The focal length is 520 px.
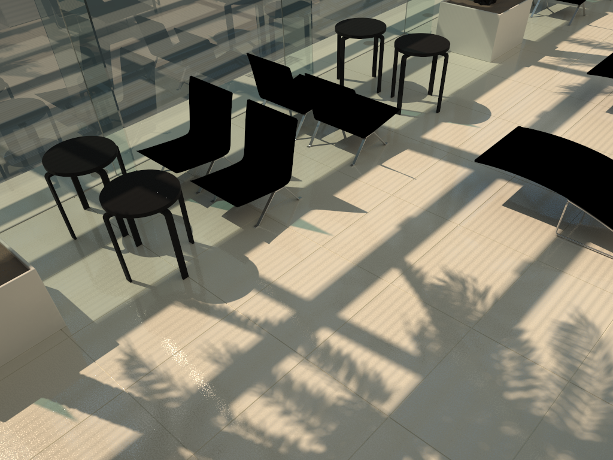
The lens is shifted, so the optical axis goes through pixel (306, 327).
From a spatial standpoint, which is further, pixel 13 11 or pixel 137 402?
pixel 13 11

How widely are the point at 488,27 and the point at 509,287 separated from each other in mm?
5079

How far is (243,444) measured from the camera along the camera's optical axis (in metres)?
3.63

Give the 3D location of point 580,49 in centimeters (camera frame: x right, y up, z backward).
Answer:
(425, 430, -809)

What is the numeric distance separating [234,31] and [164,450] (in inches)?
203

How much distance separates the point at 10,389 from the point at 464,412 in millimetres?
3425

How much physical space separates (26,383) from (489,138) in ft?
18.6

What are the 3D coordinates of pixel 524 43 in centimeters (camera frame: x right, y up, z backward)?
(348, 452, -833)

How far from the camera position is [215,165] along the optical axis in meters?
6.14

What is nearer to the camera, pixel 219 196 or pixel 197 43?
pixel 219 196

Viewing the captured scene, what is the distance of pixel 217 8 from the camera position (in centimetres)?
597

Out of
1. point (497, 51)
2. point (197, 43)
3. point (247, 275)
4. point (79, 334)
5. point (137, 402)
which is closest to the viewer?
point (137, 402)

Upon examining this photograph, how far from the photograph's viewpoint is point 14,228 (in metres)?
5.43

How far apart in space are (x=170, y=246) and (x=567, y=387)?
3.72 metres

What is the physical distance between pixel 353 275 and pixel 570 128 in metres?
3.85

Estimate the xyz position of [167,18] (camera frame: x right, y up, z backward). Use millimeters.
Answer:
(-1485, 3308, -5591)

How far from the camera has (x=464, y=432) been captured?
143 inches

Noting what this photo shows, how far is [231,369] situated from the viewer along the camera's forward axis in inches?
161

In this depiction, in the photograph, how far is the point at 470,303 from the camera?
14.7 feet

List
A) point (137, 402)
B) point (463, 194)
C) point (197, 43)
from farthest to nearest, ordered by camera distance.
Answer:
point (197, 43), point (463, 194), point (137, 402)

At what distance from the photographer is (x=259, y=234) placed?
5.22 meters

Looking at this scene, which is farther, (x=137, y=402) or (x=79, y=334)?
(x=79, y=334)

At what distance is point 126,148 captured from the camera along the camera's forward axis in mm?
5481
